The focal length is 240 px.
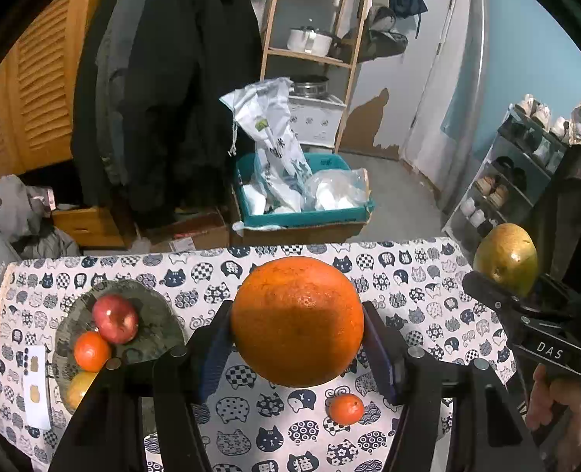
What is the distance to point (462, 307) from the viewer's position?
403 millimetres

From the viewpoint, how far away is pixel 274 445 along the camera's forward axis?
204 millimetres

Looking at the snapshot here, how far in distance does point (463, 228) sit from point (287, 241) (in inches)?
43.63

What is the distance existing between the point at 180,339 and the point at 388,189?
4.885ft

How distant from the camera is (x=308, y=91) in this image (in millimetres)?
744

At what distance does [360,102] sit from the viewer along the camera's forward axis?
143.9 centimetres

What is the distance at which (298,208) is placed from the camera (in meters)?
0.607

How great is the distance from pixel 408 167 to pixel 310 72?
4.216 feet

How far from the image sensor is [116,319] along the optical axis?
0.246 meters

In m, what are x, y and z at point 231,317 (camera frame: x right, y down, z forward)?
(-0.026, 0.035, 0.096)

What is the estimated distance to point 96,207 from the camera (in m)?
0.614

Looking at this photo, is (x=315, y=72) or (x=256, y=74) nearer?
(x=256, y=74)

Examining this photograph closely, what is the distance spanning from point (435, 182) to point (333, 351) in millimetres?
1925

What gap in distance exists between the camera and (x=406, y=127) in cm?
162.2

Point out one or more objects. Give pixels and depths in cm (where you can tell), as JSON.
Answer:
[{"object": "small tangerine", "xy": [346, 408], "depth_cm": 23.2}, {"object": "shoe rack", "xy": [522, 175]}, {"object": "red apple", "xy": [116, 318], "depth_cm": 24.6}, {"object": "cat-print cloth", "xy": [414, 291], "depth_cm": 43.1}, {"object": "grey-green plate", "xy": [158, 314], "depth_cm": 30.5}, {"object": "wooden shelf", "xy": [312, 57], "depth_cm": 58.9}]

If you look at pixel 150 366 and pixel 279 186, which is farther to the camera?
pixel 279 186

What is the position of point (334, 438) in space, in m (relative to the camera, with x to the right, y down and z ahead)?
(0.055, 0.265, 0.223)

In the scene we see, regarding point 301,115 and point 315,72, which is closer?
point 301,115
